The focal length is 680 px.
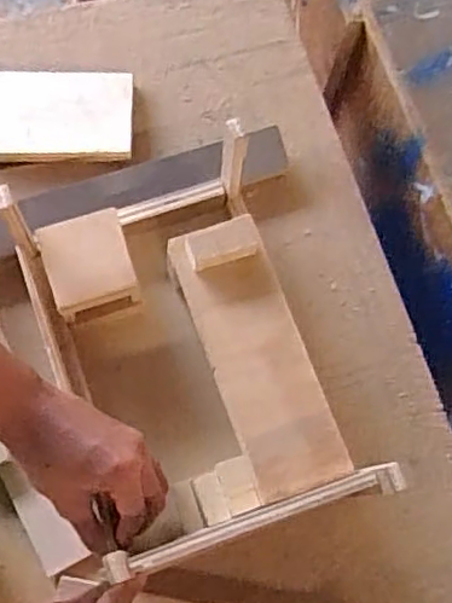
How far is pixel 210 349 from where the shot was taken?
0.506m

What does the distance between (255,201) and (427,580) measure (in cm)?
34.8

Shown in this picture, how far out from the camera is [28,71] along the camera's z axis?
65.9 cm

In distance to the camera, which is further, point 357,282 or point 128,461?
point 357,282

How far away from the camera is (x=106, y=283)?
1.695ft

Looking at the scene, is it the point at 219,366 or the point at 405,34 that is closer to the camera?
the point at 219,366

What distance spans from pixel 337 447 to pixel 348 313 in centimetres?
15.1

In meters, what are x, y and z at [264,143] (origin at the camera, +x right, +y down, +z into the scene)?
(0.034, -0.142, 0.626)

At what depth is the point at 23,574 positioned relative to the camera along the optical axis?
1.664 ft

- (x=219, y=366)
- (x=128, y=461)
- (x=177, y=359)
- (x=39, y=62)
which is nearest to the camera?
(x=128, y=461)

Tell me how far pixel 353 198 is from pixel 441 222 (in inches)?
3.58

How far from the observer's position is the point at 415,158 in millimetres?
676

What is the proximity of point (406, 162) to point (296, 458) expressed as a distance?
1.146 ft

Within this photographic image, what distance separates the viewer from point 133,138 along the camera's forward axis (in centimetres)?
65.5

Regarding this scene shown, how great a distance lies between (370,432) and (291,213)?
0.208m

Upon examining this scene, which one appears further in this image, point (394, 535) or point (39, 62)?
point (39, 62)

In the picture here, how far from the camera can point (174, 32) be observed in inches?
27.19

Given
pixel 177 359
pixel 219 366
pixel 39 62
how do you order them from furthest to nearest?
pixel 39 62 → pixel 177 359 → pixel 219 366

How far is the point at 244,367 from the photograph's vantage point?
0.500 meters

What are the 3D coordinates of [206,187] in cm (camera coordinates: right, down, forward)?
(-1.7, -9.6, 58.5)

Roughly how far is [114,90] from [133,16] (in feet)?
0.321

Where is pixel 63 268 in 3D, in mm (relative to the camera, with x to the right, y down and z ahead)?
(-125, -25, 519)

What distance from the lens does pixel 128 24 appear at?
0.683 m
